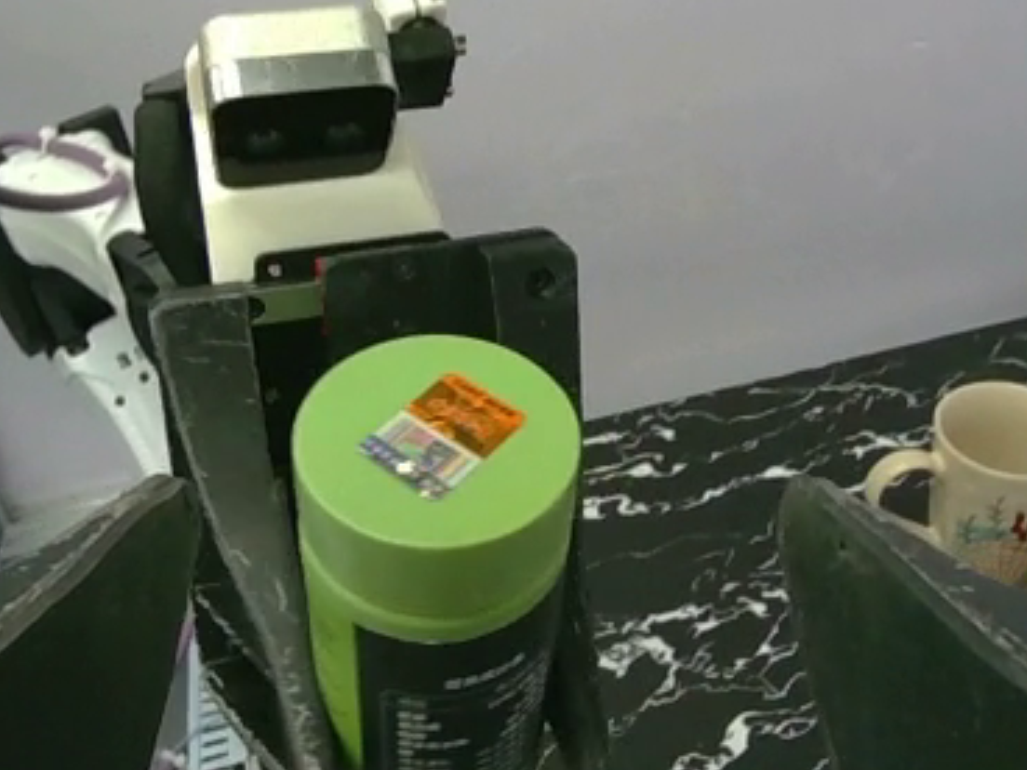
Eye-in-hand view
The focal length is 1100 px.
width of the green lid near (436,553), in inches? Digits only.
1.8
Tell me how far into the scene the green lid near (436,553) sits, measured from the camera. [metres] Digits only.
0.167
